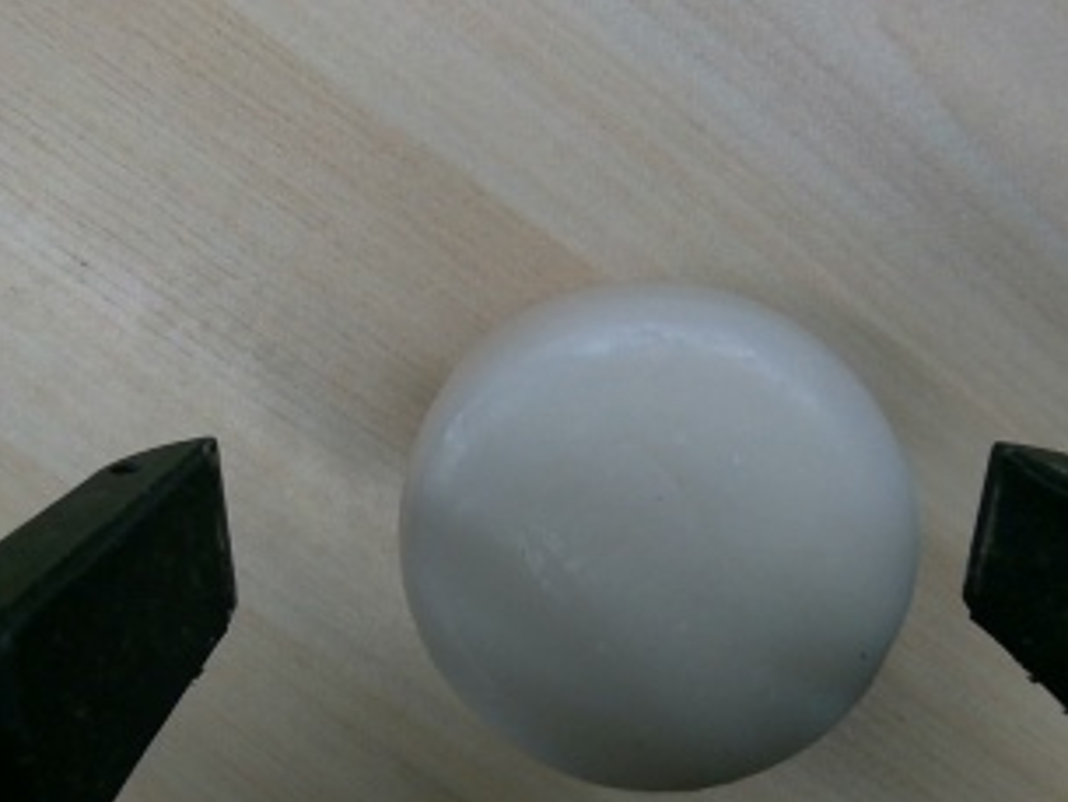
Width across the soap bar at <660, 527>, please. Answer in cm. Roughly is fine. Answer in JSON.

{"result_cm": 7}

please estimate depth for the soap bar at <660, 527>
Answer in cm. Roughly is fine. Answer in JSON.

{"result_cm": 9}

